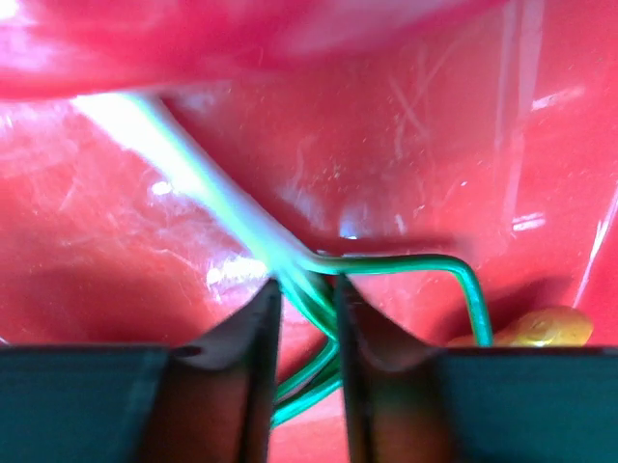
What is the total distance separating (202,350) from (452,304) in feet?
0.41

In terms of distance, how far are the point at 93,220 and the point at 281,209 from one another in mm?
61

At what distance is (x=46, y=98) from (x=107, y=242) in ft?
0.16

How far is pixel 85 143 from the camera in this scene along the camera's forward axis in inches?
4.12

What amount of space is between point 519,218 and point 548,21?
0.218 ft

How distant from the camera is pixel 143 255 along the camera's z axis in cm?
13.2

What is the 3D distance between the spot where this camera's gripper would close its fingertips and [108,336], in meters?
0.09

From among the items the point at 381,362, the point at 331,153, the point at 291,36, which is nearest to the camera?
the point at 381,362

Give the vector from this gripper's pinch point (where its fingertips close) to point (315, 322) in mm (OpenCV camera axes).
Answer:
(5, 20, 2)

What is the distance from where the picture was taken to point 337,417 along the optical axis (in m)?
0.23

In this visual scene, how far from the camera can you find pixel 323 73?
0.324ft

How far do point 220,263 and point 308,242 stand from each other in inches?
1.31

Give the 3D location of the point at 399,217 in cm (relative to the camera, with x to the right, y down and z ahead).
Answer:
(3.2, -0.5, 13.2)

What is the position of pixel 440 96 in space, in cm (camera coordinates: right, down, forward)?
(3.8, -3.8, 10.6)

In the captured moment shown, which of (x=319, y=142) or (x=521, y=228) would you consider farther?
(x=521, y=228)

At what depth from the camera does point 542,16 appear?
9.4 cm

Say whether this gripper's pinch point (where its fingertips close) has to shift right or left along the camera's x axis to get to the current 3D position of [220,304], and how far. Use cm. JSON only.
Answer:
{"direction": "left", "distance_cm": 3.3}

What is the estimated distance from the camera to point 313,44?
0.307ft

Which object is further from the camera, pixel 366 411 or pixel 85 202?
pixel 85 202

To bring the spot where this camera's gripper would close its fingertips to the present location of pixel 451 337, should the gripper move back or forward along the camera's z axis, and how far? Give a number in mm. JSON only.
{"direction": "forward", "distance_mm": 31}

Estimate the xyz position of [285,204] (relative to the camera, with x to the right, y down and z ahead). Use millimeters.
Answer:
(-8, -9, 124)

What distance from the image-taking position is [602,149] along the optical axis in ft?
0.40

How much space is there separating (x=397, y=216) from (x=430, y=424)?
0.09 meters

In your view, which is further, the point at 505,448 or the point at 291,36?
the point at 291,36

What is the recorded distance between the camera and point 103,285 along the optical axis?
139 millimetres

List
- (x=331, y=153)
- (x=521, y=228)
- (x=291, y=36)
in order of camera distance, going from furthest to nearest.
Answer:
1. (x=521, y=228)
2. (x=331, y=153)
3. (x=291, y=36)

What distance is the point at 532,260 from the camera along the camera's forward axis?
0.500 ft
